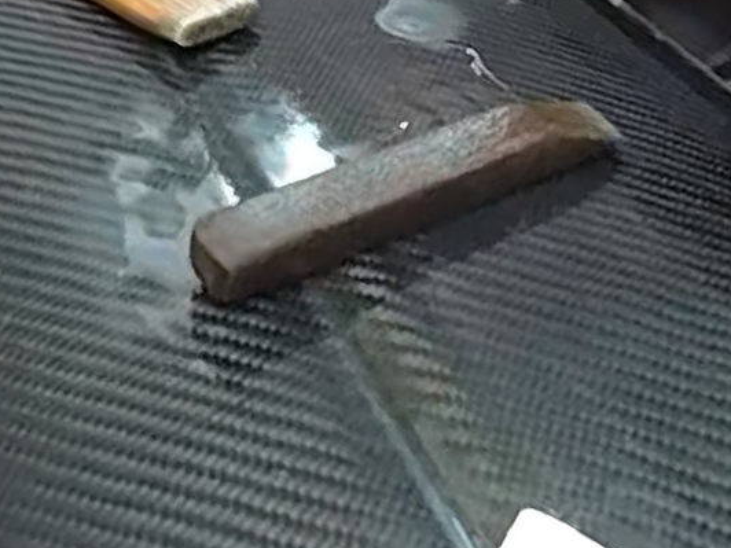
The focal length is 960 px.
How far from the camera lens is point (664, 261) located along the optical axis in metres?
0.362

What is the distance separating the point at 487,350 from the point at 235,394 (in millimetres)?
99

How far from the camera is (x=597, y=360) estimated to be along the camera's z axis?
1.210 feet

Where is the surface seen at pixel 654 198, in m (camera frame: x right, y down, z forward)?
(0.110, -0.029, 0.360)

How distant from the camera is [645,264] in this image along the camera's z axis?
1.197 ft

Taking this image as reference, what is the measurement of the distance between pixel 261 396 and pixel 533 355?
0.354ft

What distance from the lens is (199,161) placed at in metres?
0.289

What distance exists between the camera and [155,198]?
10.91 inches

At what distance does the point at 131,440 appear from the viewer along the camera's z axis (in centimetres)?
33.8

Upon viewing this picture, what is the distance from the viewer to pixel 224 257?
0.779 ft

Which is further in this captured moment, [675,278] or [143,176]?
[675,278]

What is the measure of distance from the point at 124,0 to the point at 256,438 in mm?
157

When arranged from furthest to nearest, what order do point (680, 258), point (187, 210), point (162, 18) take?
point (680, 258) → point (162, 18) → point (187, 210)

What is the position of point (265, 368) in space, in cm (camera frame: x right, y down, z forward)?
(-3.4, 3.2, 33.6)

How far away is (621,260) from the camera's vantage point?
0.366 m

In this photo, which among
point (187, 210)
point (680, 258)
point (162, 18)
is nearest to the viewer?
point (187, 210)

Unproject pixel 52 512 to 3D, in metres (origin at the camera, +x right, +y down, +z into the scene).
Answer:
(-0.105, 0.079, 0.332)

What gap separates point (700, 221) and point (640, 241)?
0.075ft

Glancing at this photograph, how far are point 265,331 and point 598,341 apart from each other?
0.421ft

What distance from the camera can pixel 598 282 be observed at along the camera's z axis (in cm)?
36.9

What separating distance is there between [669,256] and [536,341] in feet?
0.198

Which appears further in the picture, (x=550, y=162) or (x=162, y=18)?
(x=162, y=18)

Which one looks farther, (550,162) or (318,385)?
(318,385)
